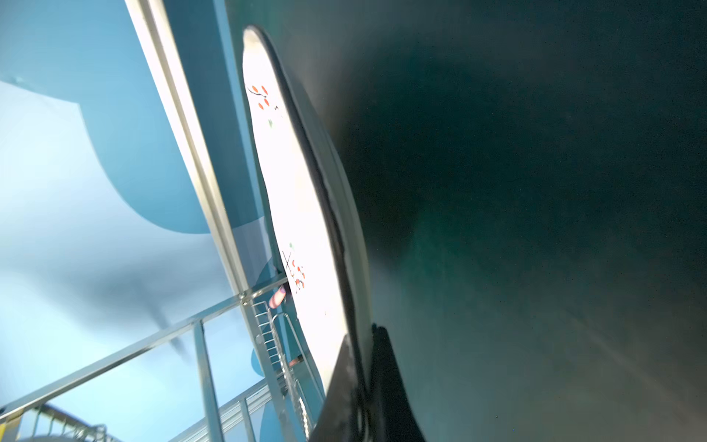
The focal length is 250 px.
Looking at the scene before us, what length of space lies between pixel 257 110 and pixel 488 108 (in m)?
0.122

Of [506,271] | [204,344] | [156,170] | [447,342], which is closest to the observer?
[506,271]

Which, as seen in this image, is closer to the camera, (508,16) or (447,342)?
(508,16)

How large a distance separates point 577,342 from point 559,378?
1.8 centimetres

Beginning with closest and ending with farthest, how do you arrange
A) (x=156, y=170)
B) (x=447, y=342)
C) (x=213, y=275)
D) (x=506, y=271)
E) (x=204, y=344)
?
(x=506, y=271) → (x=447, y=342) → (x=204, y=344) → (x=156, y=170) → (x=213, y=275)

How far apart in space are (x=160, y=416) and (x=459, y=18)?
100.6 cm

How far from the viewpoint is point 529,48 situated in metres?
0.067

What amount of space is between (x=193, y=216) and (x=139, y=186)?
8.6 cm

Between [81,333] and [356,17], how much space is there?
2.147 feet

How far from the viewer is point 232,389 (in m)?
0.814

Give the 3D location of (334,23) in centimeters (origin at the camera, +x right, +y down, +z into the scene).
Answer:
(-1.1, -8.8, 12.9)

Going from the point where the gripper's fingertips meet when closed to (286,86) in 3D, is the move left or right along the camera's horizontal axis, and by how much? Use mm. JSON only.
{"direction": "left", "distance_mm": 20}

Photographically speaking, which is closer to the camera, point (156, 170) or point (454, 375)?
point (454, 375)

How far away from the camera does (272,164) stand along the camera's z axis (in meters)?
0.163

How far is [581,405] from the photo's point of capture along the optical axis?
3.25 inches

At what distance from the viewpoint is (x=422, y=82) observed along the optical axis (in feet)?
0.315

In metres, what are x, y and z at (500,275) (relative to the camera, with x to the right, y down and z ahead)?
(0.054, 0.026, 0.094)

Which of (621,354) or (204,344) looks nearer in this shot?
(621,354)

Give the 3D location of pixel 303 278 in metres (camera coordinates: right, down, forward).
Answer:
(-0.038, 0.051, 0.180)

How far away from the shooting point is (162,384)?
61.5 centimetres

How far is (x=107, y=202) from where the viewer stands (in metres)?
0.356

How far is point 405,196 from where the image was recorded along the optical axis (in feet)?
0.406

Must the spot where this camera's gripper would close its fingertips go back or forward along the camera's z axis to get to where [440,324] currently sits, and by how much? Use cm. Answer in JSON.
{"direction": "forward", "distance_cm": 3.4}

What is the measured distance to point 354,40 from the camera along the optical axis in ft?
0.399

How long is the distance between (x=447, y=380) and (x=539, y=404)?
50 millimetres

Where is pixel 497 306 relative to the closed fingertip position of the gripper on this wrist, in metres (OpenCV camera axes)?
(0.057, -0.012, 0.004)

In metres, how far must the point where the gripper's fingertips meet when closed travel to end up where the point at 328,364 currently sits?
0.076
